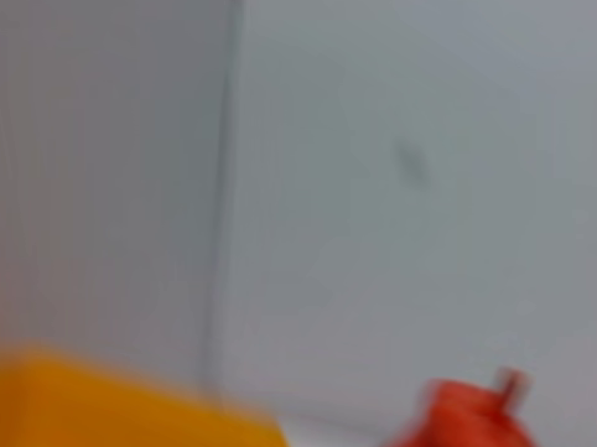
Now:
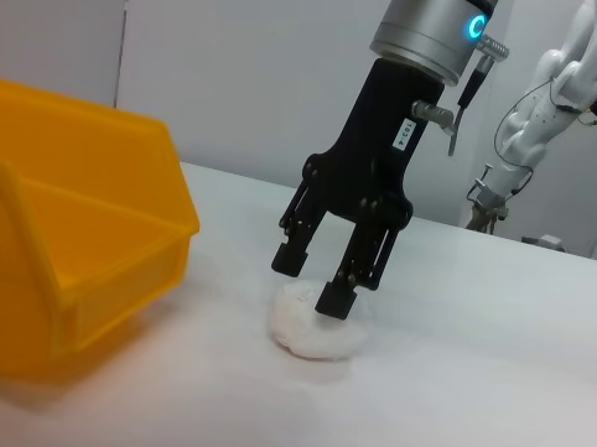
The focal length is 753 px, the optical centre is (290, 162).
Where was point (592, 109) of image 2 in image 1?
out of view
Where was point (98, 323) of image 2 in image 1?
out of view
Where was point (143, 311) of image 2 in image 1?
out of view
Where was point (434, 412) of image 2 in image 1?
out of view
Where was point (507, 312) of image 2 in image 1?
out of view
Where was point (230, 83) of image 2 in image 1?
[325, 290]
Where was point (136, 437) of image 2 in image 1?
out of view
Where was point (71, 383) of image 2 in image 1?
out of view
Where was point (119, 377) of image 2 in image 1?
out of view
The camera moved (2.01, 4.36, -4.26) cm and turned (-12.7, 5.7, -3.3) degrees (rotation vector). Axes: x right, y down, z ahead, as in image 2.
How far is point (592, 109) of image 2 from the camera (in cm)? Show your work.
Match in image 1: out of view, so can't triangulate
Depth by eye ~ 187.5 cm
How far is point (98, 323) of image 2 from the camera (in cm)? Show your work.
Match in image 1: out of view, so can't triangulate
Depth by eye ~ 38.7 cm
